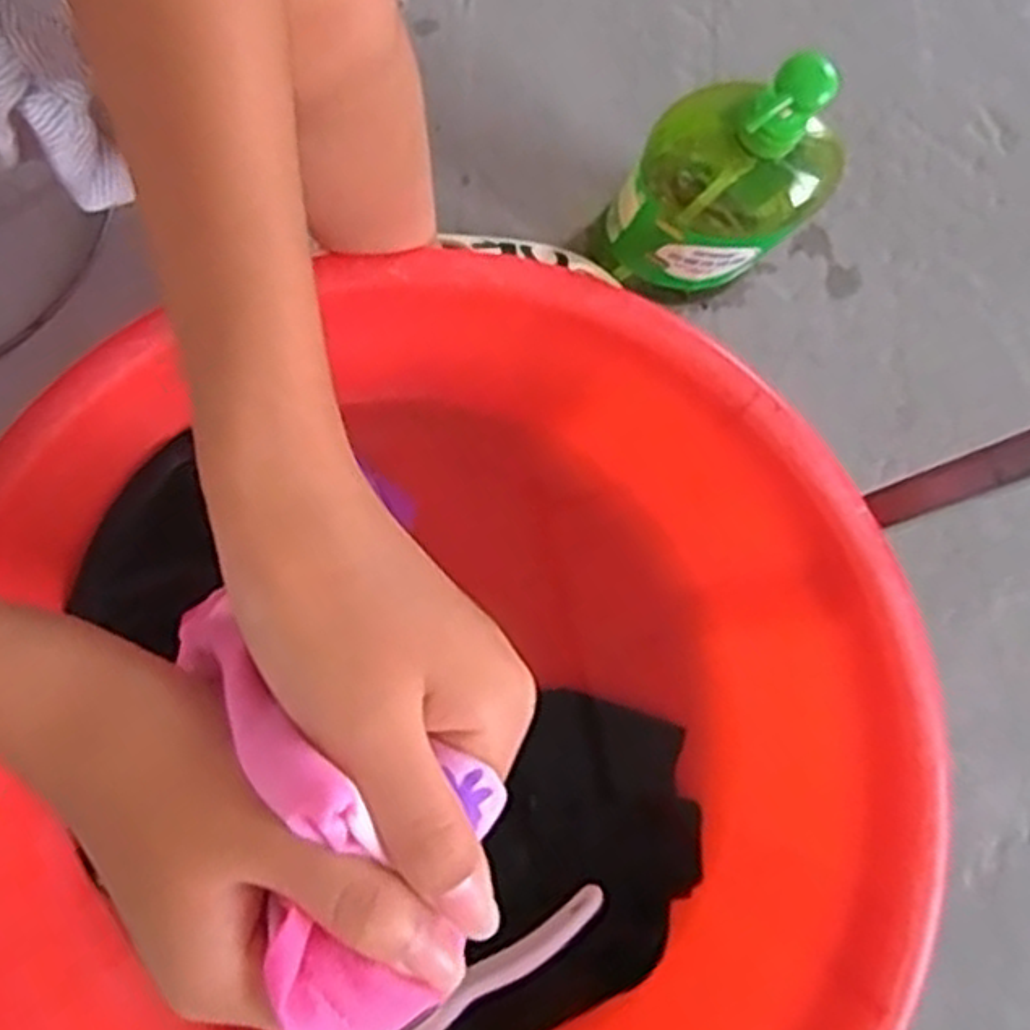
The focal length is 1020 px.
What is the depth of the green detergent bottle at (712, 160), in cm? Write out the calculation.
Opposite edges: (604, 270), (838, 72)
Physical size ≈ 20.2 cm
Size in the image = √((838 - 604)² + (270 - 72)²) = 307 px
Depth = focal length · physical size / size in the image = 1020 · 20.2 / 307 = 67.1 cm
